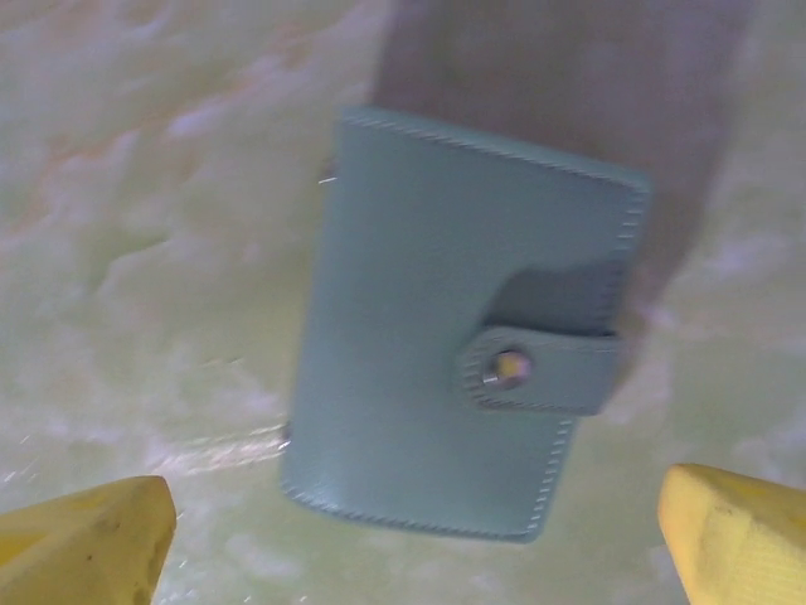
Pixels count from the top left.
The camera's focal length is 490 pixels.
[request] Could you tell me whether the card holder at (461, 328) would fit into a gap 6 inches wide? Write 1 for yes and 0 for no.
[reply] 1
